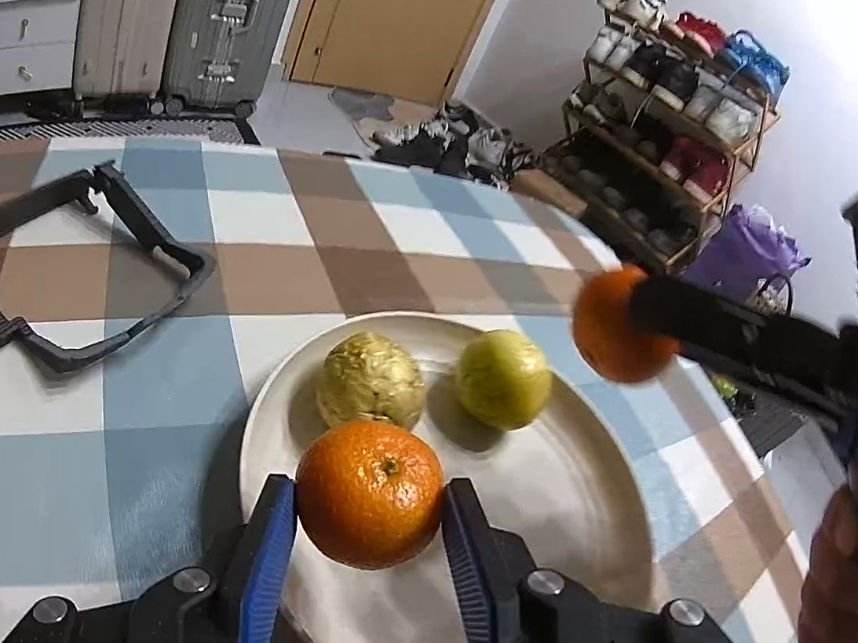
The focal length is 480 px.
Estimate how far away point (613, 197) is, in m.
1.433
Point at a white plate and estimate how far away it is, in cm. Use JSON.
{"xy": [586, 500], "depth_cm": 23.6}
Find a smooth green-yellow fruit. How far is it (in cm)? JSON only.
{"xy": [504, 380], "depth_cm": 22.1}
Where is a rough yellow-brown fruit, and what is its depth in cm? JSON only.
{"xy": [372, 380], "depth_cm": 18.5}
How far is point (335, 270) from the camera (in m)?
0.302
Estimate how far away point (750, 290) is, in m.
1.008
